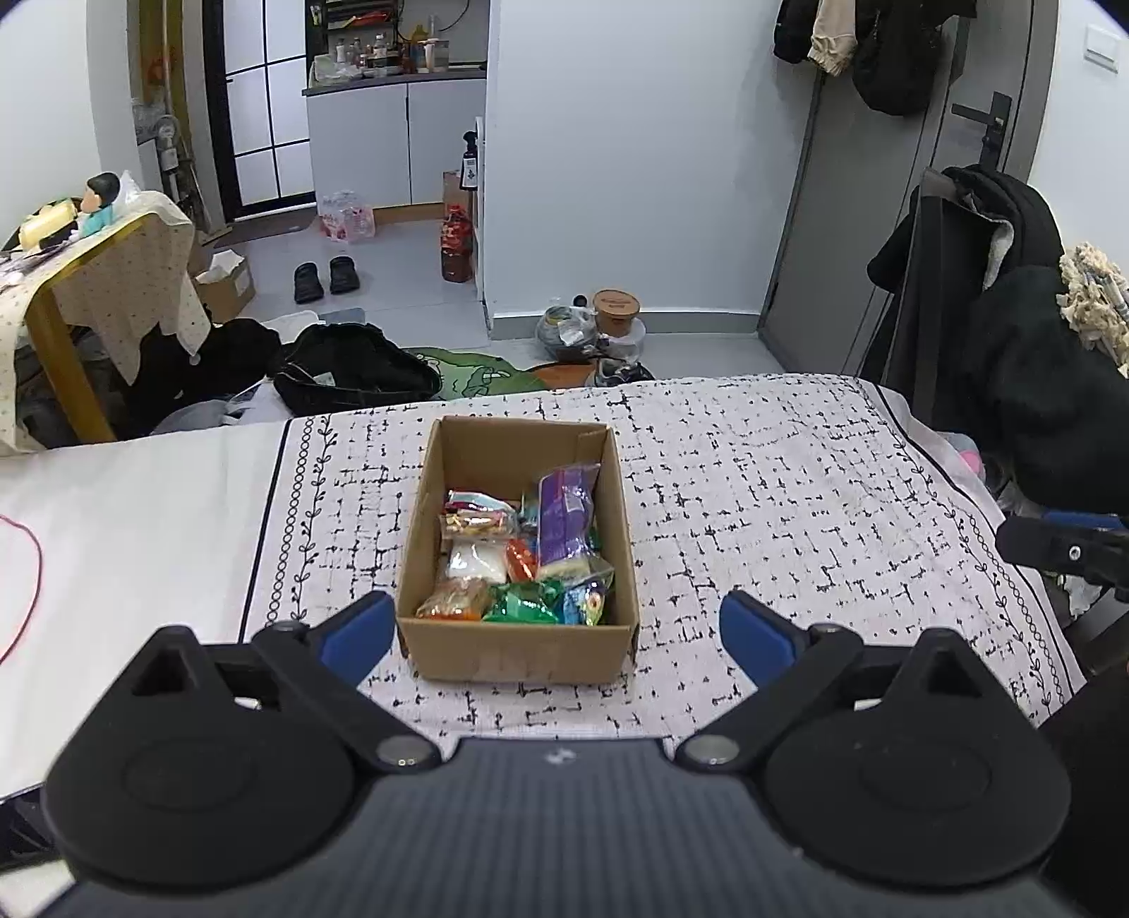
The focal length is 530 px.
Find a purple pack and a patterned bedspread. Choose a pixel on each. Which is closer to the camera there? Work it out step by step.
Purple pack: pixel (564, 519), depth ≈ 42.6 cm
Patterned bedspread: pixel (776, 495), depth ≈ 52.9 cm
Depths: 42.6 < 52.9
Closer to the camera: purple pack
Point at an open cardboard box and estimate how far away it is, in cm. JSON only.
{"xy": [519, 448], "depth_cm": 47.5}
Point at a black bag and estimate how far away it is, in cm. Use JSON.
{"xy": [353, 366], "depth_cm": 114.0}
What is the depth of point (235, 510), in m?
0.487
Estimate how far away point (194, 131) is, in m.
1.972
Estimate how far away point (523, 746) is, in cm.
6.0
